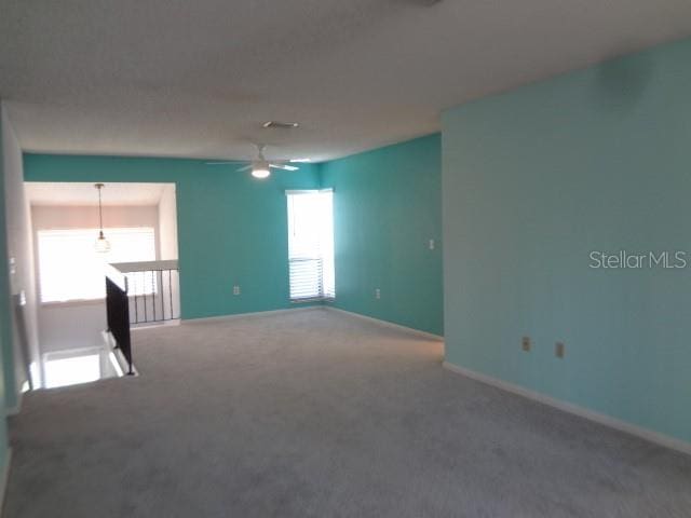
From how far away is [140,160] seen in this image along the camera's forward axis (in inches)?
274

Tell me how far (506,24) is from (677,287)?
1.82 metres

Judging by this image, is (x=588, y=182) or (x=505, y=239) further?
(x=505, y=239)

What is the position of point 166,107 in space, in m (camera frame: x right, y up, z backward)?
(-1.44, 1.22, -4.18)

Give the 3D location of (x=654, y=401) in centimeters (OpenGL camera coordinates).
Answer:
(190, -88, -319)

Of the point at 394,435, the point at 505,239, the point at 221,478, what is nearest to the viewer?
the point at 221,478

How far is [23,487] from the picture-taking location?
9.27ft

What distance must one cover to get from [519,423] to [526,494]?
0.95m

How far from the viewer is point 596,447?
3143mm

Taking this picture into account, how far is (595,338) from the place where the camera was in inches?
139

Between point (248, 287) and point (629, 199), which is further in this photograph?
point (248, 287)

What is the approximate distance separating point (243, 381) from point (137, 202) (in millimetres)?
5627

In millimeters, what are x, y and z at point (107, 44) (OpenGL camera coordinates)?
(-1273, 1146, -2773)

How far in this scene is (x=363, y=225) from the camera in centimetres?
724

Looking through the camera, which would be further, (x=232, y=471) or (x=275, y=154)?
(x=275, y=154)

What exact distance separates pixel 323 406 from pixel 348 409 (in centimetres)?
21

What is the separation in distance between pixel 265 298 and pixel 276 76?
4866 mm

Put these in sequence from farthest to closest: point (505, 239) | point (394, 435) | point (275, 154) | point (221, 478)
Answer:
point (275, 154), point (505, 239), point (394, 435), point (221, 478)

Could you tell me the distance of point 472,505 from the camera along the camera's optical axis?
256 centimetres

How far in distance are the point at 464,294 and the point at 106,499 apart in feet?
10.3

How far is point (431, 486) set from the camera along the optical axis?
275 centimetres

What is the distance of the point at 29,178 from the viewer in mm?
6426

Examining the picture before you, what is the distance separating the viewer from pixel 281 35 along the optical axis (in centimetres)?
270
